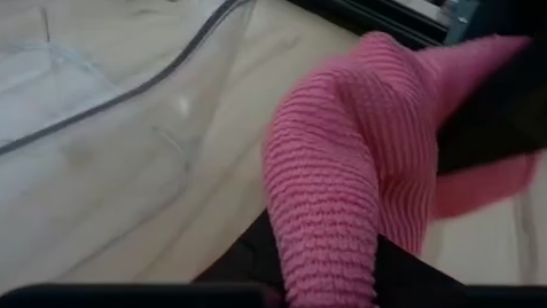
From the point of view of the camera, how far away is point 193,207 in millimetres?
174

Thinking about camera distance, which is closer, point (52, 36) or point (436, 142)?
point (436, 142)

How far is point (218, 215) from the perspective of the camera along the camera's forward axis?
0.575 feet

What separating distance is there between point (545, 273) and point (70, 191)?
251 mm

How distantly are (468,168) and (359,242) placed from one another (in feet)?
0.223

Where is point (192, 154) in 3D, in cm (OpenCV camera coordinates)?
(-4.3, 0.0, 19.6)

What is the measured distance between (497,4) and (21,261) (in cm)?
18.2

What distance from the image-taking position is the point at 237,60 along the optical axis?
27.0 cm

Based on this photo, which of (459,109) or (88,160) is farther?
(88,160)

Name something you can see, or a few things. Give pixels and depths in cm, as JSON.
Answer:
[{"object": "pink towel", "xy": [360, 158], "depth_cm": 8.4}]

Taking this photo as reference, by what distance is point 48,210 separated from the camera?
0.153 metres

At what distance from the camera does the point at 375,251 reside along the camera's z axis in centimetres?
6.9

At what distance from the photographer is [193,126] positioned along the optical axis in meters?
0.211

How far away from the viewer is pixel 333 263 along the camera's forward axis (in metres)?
0.065

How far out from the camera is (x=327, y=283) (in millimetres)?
63

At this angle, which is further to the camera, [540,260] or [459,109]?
[540,260]

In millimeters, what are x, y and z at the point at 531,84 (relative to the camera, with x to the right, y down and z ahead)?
(65, -18, 93)

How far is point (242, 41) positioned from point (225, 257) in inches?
9.69
